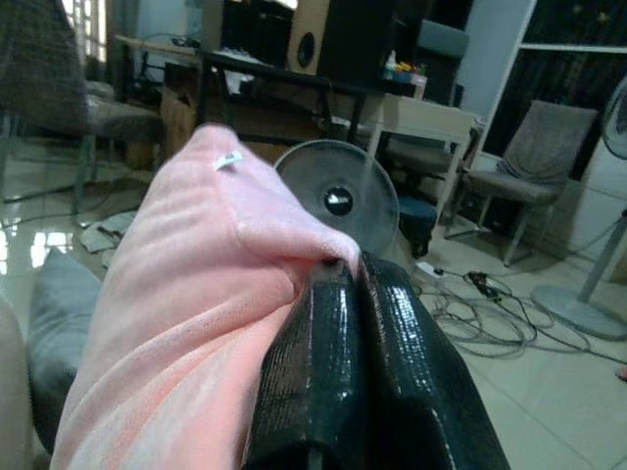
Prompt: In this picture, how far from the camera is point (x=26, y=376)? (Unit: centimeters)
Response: 45.9 centimeters

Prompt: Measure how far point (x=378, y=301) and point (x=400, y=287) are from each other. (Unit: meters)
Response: 0.006 meters

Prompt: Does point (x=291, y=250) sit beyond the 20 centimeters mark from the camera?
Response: no

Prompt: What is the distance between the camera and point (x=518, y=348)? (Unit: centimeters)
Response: 126.6 centimeters

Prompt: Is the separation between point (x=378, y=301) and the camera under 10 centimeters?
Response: yes

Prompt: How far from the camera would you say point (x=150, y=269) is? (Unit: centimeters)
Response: 13.9 centimeters

